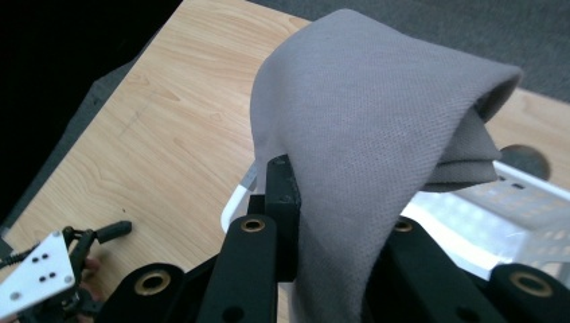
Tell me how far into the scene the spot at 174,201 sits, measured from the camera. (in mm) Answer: 393 mm
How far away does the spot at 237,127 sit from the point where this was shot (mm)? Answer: 402 mm
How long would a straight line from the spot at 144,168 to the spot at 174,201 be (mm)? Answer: 75 mm
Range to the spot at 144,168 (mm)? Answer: 423 mm
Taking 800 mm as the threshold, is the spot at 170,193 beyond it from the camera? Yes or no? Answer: no
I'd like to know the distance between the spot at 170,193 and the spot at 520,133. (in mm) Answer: 423 mm
